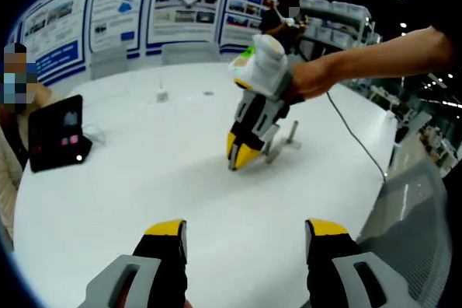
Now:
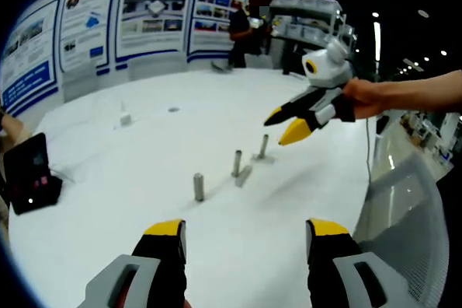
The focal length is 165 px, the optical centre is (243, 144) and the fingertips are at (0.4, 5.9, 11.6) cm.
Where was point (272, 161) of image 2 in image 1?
[299, 146]
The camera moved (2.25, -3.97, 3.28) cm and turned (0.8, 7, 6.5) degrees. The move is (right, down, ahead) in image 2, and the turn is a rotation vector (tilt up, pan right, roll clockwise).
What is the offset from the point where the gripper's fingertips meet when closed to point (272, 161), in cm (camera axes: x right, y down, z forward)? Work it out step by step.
Same point in image 1: (299, 146)
Lens distortion: small
With the camera's turn undone = (299, 146) rotated by (-0.8, -7, -6.5) degrees = (277, 143)
Disparity in y = 143 - 161 = -18 px
Pixels from centre = 143 - 144 = -1 px
Depth = (focal length × move down - pixels from centre × move ahead) / disparity = (165 × (-3.97) - (-1) × 3.28) / (-18) = (-655.05 - (-3.28)) / (-18) = -651.77 / (-18) = 36.2 cm
Right of the camera = (x - centre x) × depth / focal length = (272 - 243) × 36.2 / 165 = 6.4 cm
Down from the camera = (y - centre y) × depth / focal length = (161 - 144) × 36.2 / 165 = 3.7 cm
From the fingertips = (right, down, depth) - fingertips = (6.4, 3.7, 36.2) - (0.4, 5.9, 11.6) = (6.0, -2.2, 24.6) cm
Would closing now pinch that exact spot? no
